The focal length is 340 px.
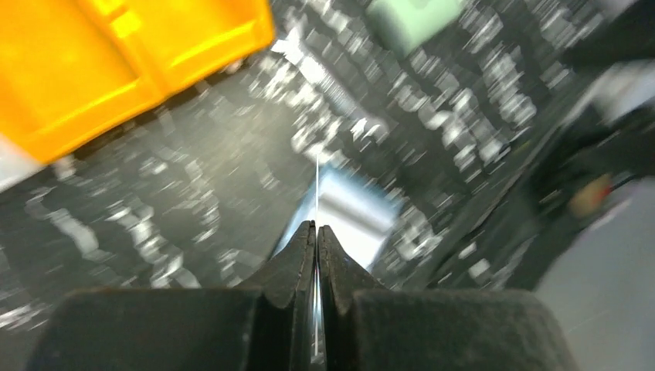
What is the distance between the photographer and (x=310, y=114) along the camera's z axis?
1.233 feet

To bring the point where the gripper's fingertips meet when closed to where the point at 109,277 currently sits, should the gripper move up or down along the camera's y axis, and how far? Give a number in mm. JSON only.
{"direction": "down", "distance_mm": 67}

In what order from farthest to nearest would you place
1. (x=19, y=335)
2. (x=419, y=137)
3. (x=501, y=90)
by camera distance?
(x=501, y=90) > (x=419, y=137) > (x=19, y=335)

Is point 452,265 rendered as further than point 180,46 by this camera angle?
Yes

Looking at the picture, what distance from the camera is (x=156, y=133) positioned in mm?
333

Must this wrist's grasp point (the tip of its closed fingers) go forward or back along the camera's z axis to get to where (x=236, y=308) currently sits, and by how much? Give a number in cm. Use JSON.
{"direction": "back", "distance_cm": 11.7}

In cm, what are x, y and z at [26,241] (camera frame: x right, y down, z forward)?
(-26.8, 4.8, 29.9)

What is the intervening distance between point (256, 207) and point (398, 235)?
0.168m

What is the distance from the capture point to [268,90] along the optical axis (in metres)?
0.365

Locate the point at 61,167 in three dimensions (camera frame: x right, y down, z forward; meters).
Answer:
(-0.244, -0.020, 0.310)

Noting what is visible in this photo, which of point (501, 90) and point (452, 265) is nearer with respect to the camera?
point (452, 265)

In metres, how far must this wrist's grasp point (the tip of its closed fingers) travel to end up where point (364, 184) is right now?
0.238

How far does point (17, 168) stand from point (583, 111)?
676 mm

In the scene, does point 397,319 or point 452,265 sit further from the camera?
point 452,265

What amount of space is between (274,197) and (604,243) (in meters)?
0.482

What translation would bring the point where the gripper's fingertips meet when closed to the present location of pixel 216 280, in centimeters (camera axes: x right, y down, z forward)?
(-10.4, 7.5, 19.0)

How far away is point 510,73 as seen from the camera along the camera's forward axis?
454 mm

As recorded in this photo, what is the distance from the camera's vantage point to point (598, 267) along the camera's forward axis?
1.552ft

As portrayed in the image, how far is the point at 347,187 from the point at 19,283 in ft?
1.042

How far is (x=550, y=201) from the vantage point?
1.497ft

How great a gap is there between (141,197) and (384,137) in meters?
0.270

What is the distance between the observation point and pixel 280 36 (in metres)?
0.372

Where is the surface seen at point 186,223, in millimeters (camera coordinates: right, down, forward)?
(-136, 35, 335)

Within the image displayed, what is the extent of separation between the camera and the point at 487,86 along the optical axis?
44.2 cm

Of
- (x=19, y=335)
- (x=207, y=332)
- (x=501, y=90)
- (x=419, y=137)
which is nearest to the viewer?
(x=207, y=332)

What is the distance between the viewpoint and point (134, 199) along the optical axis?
0.324m

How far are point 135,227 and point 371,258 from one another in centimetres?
24.2
